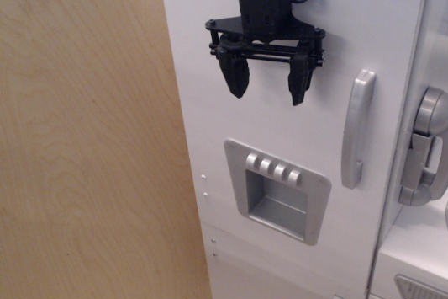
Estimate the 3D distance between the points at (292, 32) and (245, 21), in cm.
3.9
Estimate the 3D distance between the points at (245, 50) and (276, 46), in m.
0.03
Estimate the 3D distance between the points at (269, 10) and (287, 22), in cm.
3.4
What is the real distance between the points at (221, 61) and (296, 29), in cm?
7.2
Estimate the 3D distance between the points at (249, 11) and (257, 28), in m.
0.01
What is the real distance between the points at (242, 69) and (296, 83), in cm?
5.9
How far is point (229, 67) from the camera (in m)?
0.45
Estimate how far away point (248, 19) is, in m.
0.41
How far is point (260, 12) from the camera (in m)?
0.40
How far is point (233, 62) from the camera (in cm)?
44.5
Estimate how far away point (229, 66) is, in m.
0.45
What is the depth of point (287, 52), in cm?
43.1
